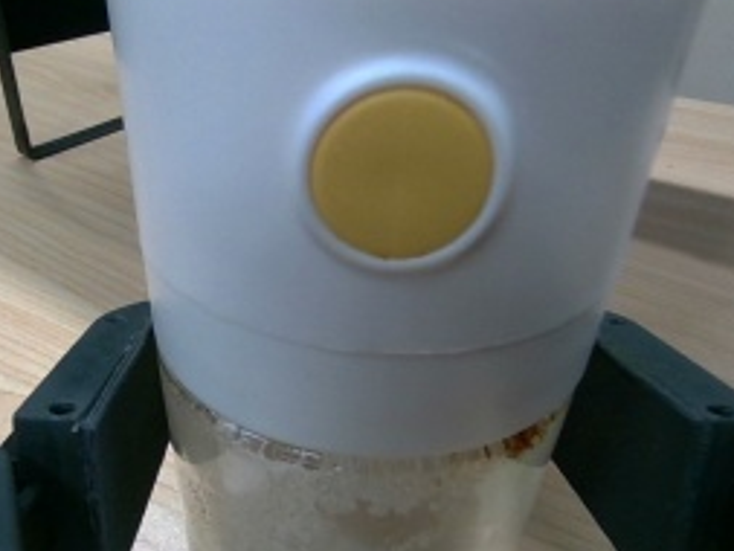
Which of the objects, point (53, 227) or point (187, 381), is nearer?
point (187, 381)

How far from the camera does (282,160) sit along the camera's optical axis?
0.052 metres

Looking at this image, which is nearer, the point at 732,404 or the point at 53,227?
the point at 732,404

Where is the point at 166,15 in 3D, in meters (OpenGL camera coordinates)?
(-0.017, 0.021, -0.051)

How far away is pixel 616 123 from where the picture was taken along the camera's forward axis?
0.057m

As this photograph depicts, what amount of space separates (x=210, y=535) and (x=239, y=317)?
0.037 m

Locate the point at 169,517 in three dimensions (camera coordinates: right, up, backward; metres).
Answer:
(-0.052, -0.064, -0.160)

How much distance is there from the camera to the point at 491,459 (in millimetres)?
72

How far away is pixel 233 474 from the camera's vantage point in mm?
71

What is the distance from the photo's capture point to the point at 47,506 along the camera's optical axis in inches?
2.60

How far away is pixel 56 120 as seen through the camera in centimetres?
38.5

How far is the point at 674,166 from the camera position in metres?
0.377

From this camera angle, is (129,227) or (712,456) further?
(129,227)

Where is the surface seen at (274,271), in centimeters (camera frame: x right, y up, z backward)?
(-0.9, 0.0, -5.7)

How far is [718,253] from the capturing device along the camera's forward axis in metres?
0.291

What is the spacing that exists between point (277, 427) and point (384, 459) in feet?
0.039

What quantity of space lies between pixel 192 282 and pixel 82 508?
29 millimetres

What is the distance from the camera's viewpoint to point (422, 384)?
0.062 metres

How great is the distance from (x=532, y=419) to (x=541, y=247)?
23mm

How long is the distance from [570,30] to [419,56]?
0.012m

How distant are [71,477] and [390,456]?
35mm
